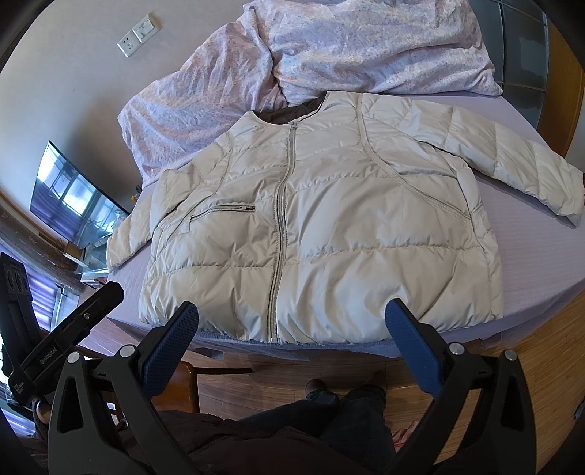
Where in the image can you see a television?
(69,197)

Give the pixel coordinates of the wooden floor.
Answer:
(554,377)

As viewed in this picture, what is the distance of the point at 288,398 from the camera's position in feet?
2.679

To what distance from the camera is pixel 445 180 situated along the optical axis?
245mm

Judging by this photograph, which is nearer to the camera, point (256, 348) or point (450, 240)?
point (450, 240)

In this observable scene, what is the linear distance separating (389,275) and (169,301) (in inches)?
11.05

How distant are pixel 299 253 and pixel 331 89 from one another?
16.53 inches

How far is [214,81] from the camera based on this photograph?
1.535 feet

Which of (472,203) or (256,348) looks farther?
(256,348)

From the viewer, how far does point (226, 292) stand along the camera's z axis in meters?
0.270

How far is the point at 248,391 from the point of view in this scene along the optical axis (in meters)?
0.885

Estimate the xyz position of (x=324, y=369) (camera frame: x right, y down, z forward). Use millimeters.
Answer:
(143, 563, 837)

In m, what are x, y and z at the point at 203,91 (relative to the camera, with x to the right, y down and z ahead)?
(-0.236, -0.393, 0.480)

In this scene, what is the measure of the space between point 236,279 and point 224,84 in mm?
505

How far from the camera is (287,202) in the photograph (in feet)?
1.028

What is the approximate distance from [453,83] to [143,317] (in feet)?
2.711

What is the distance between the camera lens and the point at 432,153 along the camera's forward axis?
27.2cm

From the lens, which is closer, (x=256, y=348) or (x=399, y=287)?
(x=399, y=287)

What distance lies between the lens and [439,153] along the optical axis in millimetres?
270
